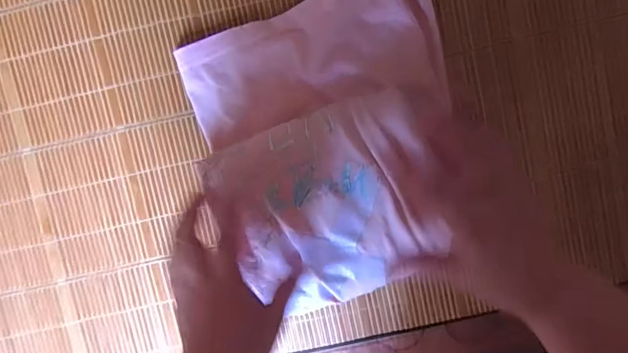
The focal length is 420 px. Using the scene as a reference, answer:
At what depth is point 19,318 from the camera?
1.453ft

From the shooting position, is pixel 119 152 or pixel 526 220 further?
pixel 119 152

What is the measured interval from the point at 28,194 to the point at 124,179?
3.80 inches

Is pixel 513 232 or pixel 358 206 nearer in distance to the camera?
pixel 513 232

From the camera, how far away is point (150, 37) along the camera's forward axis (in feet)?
1.29

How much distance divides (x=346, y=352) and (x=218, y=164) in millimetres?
229

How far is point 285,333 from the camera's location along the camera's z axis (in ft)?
1.42

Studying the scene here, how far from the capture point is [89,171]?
416mm

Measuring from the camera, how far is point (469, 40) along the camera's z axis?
1.227 feet

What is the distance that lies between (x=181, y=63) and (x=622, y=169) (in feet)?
1.40

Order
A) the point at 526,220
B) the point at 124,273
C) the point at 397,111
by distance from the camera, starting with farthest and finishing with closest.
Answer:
the point at 124,273, the point at 397,111, the point at 526,220

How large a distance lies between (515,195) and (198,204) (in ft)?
0.75

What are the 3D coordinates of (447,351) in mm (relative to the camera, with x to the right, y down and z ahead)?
(135, 174, 425)

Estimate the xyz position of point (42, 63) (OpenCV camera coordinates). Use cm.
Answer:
(-25.9, -10.8, 40.2)

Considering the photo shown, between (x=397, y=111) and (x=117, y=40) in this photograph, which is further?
(x=117, y=40)

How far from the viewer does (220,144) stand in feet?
1.30

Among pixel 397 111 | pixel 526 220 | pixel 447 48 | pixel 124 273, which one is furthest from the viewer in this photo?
pixel 124 273

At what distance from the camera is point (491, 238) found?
0.28 metres

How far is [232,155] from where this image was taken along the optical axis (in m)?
0.37

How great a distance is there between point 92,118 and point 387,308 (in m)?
0.34

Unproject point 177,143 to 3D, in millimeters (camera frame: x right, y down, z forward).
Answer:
(-133, -33, 410)

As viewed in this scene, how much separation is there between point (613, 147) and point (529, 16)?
0.487 ft

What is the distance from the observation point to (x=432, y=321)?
42.2 centimetres
